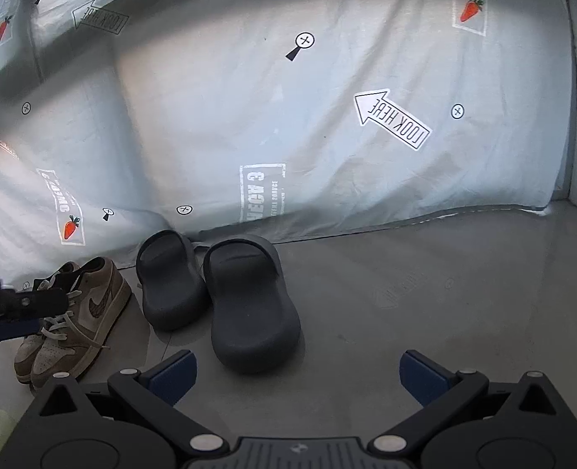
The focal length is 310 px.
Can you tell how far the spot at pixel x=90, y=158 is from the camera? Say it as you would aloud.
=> Fifty centimetres
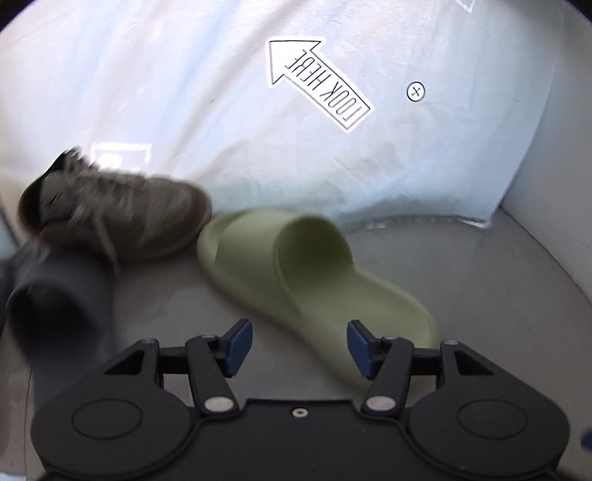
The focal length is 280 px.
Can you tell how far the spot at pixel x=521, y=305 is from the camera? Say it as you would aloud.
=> Twenty-seven centimetres
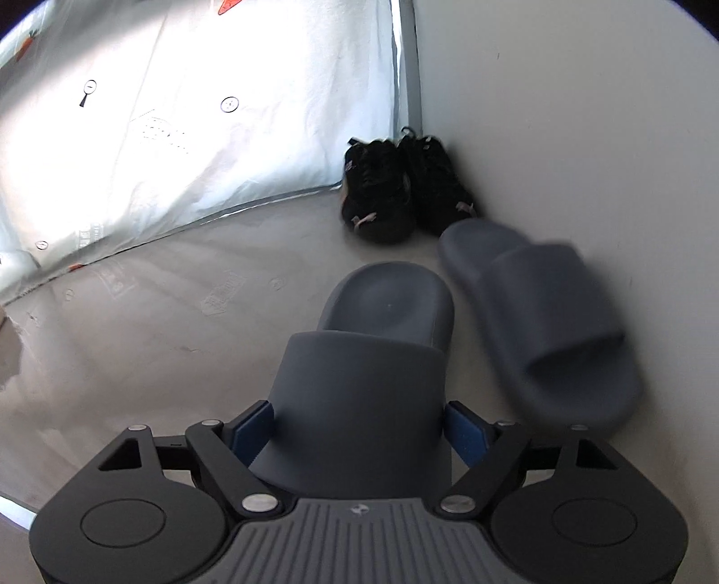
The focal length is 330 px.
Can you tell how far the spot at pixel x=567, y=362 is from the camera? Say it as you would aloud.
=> Sixteen centimetres
